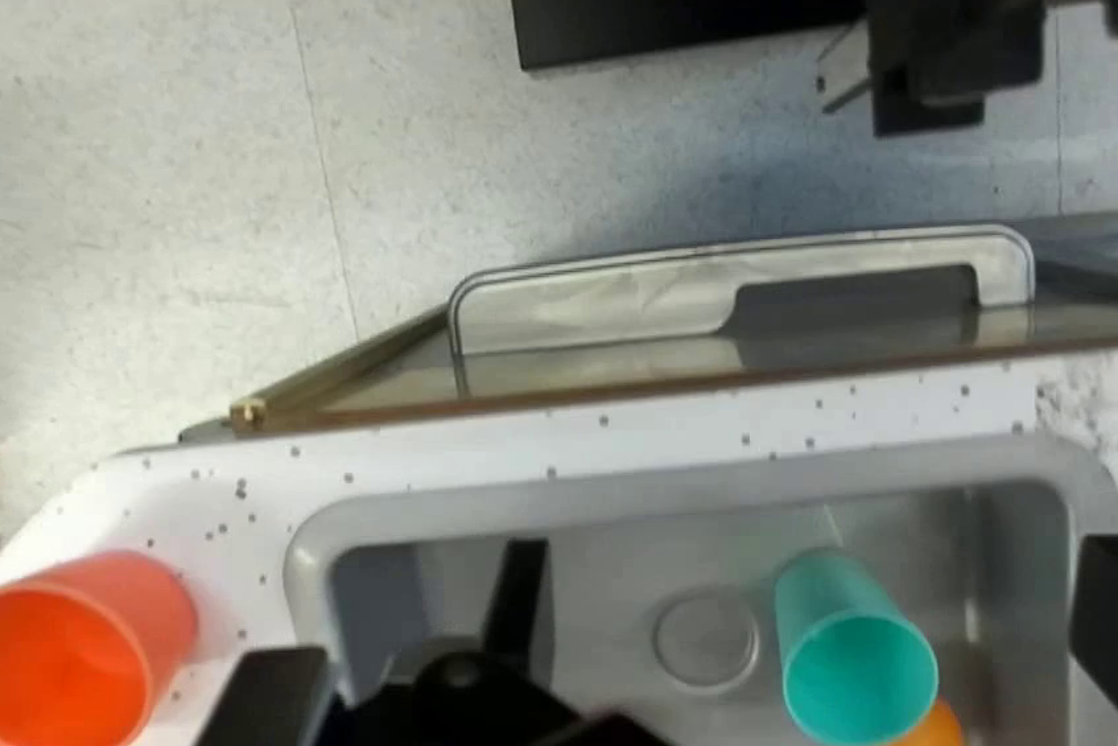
- What's the distance to the small rectangular grey metal sink from the camera position, in centimetres?
- 28.9 centimetres.
- Hey, how wide's the round grey drain, in centimetres?
- 4.3 centimetres.
- Estimate the distance between the camera and the small round teal-green plastic cup. (in centimetres)
- 31.8 centimetres.
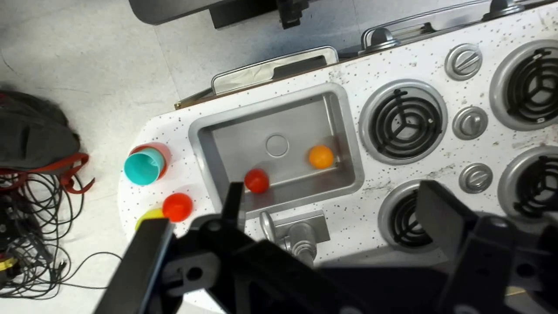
- What's the distance to the red ball seen at (256, 180) from the camera position, in centimetres?
- 55.9 centimetres.
- Hey, how wide's the orange ball seen at (321, 157), in centimetres?
- 4.5 centimetres.
- Estimate the distance between the camera and the orange ball seen at (321, 157). (in centimetres)
- 54.4 centimetres.
